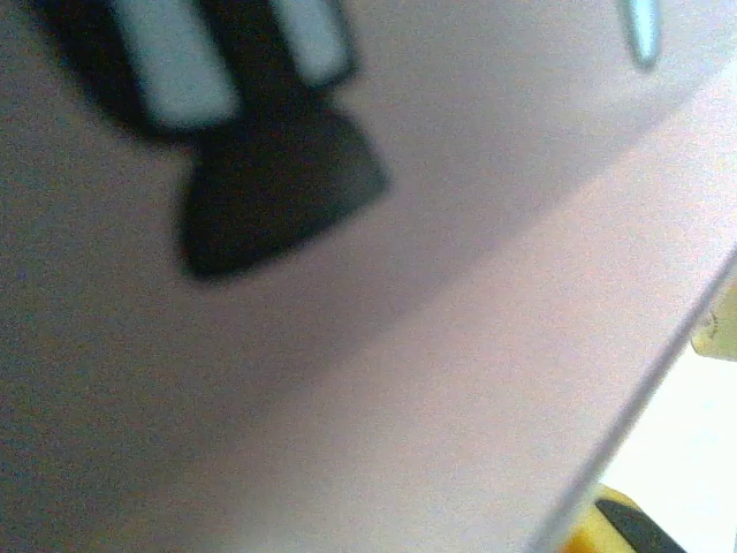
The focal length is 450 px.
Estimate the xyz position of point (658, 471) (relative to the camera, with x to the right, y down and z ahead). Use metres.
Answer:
(0.181, 0.116, 0.272)

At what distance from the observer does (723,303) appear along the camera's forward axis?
26.6 centimetres

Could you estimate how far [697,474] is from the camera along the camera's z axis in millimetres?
322

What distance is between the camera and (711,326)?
0.28 m

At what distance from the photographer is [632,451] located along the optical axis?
245 mm

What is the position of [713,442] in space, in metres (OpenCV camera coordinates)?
(0.269, 0.124, 0.342)

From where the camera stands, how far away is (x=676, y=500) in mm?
298

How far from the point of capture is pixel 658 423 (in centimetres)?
26.6

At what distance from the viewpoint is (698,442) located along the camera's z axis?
1.045 ft

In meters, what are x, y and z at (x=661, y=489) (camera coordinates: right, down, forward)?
(0.187, 0.130, 0.279)

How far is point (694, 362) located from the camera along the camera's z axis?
0.30 metres

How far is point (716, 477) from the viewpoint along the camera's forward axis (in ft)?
1.17
